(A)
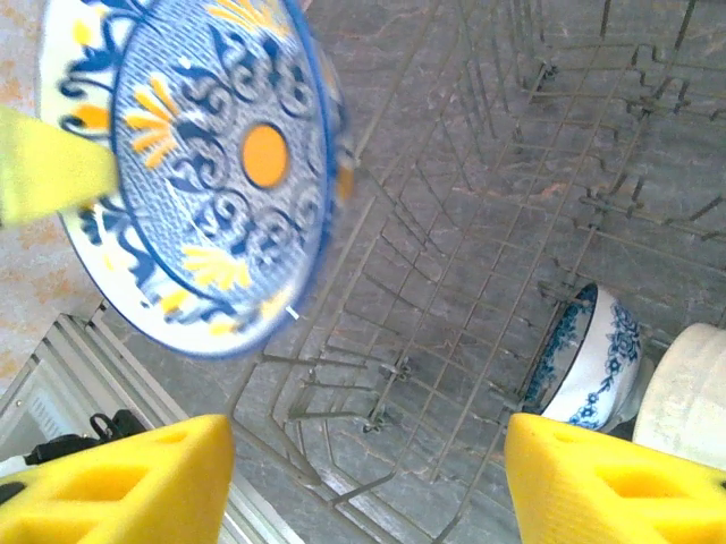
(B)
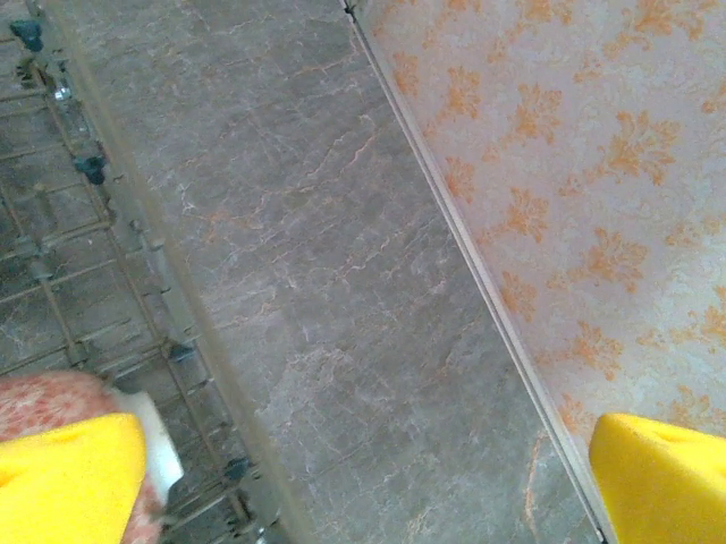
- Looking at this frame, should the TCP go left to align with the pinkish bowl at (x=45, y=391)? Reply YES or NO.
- YES.
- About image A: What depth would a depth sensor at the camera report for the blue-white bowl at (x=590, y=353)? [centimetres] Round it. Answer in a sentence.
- Relative to the camera, the blue-white bowl at (x=590, y=353) sits at a depth of 27cm.
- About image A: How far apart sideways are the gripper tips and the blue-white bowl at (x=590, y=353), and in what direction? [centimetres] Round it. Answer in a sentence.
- For the fingers to line up with the blue-white bowl at (x=590, y=353), the hand should shift 14cm to the right.
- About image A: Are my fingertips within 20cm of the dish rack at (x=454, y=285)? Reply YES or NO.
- NO.
